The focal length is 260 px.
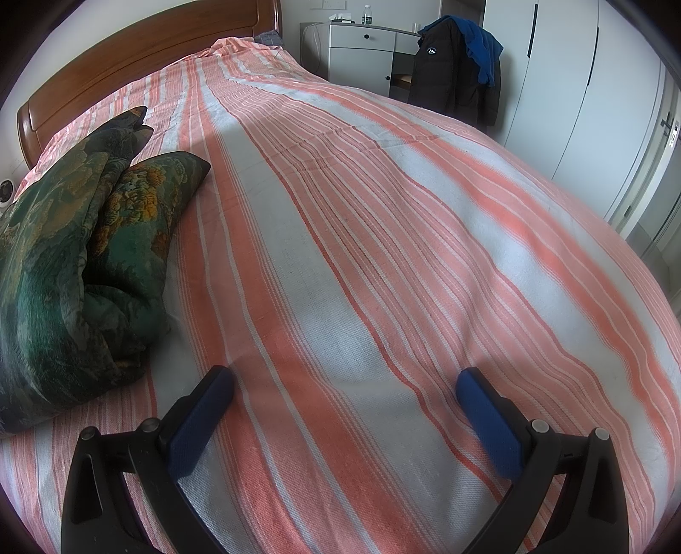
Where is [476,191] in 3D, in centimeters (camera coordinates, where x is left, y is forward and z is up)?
(-10.4, 17.1, 7.9)

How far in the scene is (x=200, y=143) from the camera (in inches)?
9.42

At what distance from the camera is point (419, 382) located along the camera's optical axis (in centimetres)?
9.8

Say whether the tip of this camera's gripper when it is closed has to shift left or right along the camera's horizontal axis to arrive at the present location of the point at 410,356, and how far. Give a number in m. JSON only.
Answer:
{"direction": "right", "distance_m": 0.027}

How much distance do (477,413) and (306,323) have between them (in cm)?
7.8

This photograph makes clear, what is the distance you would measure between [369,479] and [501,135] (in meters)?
2.348

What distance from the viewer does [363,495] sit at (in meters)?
0.073

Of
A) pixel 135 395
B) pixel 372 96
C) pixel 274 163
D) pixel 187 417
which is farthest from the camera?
pixel 372 96

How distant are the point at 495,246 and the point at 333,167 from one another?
0.122m

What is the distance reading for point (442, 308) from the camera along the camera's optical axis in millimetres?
117

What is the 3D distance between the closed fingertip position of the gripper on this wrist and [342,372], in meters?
0.029

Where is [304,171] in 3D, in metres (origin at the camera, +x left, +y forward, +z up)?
(0.027, 0.171, 0.087)

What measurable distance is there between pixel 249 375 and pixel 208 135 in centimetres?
30.2

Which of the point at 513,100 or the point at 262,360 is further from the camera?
the point at 513,100

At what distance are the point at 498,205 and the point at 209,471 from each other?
0.765 ft

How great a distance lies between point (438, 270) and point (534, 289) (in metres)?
0.066

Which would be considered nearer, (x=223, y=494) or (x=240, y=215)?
(x=223, y=494)

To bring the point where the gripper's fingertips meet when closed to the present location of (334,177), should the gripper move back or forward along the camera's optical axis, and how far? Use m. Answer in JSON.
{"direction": "forward", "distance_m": 0.036}

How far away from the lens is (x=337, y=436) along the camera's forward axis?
0.282 ft

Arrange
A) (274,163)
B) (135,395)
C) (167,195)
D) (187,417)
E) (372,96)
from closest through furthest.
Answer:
(187,417) < (135,395) < (167,195) < (274,163) < (372,96)

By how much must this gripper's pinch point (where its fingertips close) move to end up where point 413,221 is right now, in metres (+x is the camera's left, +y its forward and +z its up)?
(-0.041, 0.015, 0.078)

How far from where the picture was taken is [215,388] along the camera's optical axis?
0.084 meters

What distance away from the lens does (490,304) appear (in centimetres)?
12.0

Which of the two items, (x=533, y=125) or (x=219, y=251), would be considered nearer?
(x=219, y=251)

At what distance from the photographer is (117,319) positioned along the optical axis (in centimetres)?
7.7

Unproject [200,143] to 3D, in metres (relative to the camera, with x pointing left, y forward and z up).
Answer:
(0.167, 0.239, 0.177)

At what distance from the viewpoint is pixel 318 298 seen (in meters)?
0.118
